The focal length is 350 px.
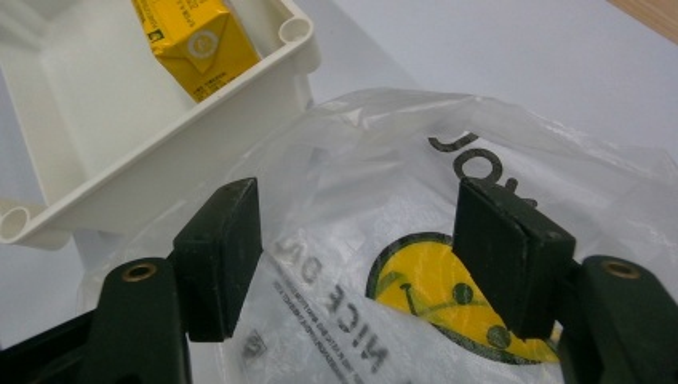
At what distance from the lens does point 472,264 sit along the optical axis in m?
0.09

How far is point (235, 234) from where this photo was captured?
81 mm

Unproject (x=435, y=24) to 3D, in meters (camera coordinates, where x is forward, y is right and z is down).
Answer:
(0.264, 0.074, -0.127)

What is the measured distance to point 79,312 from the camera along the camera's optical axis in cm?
23.2

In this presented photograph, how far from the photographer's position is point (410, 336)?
0.19 meters

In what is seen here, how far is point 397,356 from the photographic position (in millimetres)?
189

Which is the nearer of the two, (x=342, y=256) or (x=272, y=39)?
(x=342, y=256)

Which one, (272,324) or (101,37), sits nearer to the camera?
(272,324)

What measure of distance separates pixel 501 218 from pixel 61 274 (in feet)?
0.99

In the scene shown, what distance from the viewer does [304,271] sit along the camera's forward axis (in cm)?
21.4

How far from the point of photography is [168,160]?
0.624 feet

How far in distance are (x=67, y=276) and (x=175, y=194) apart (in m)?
0.12

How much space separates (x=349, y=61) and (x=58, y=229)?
21.5cm

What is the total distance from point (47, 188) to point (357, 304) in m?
0.23

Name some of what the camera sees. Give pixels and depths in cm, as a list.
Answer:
- yellow carton [194,42]: 15.9 cm

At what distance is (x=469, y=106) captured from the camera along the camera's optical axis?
0.482 feet

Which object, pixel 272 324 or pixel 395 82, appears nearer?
pixel 272 324

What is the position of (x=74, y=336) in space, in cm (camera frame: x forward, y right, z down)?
(6.2, -4.7, 2.6)
